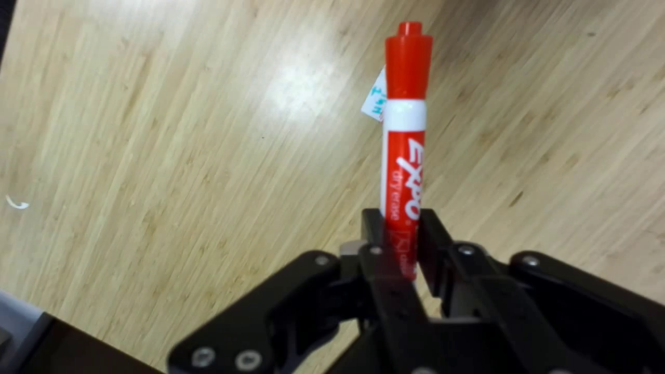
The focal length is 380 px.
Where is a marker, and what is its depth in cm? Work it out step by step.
Pixel: (407, 45)
Opposite edges: (382, 148), (423, 151)
Size in the image = sqrt((423 - 382)^2 + (151 - 148)^2) = 41 px
Real size: about 1.6 cm
Distance from the camera = focal length * real size / size in the image = 380 * 1.6 / 41 = 14.8 cm
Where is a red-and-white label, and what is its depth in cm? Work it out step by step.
Pixel: (405, 142)
Opposite edges: (385, 203), (419, 205)
Size in the image = sqrt((419 - 385)^2 + (205 - 203)^2) = 34 px
Real size: about 1.4 cm
Distance from the camera = focal length * real size / size in the image = 380 * 1.4 / 34 = 15.6 cm
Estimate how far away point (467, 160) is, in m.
0.38
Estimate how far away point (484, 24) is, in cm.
33.7
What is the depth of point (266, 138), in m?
0.39
